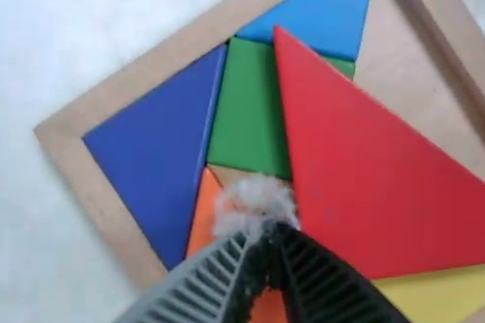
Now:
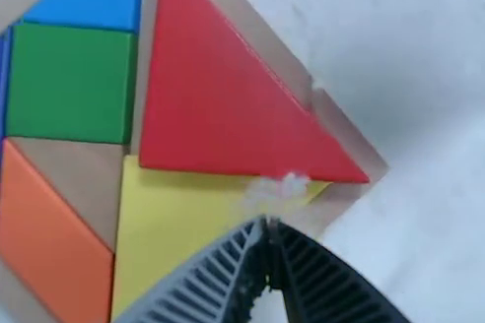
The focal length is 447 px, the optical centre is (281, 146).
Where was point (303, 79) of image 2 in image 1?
out of view
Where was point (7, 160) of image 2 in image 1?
[204, 188]
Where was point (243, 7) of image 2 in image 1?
[478, 41]
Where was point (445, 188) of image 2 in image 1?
out of view
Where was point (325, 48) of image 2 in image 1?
out of view
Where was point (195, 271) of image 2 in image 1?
on the gripper
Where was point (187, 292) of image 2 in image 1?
on the gripper
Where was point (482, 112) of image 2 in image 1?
out of view
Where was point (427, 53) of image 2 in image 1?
out of view
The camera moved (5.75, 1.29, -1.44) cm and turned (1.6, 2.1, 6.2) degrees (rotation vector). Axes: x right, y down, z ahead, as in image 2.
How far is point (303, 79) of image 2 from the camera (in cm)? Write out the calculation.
Same point in image 1: out of view, so can't triangulate
Depth by eye ≈ 14.2 cm
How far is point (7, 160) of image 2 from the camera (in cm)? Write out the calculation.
Same point in image 1: (204, 188)
Lens distortion: small
With the camera's turn undone = (204, 188) rotated by (-1.6, -2.1, -6.2) degrees = (192, 210)
Parallax in x = 192 − 7 = 185 px
Pixels from centre = 192 − 281 = -89 px
Depth = (focal length × move right − pixels from centre × move ahead) ÷ parallax = (447 × 5.75 − (-89) × (-1.44)) ÷ 185 = (2570.25 − 128.16) ÷ 185 = 2442.09 ÷ 185 = 13.2 cm
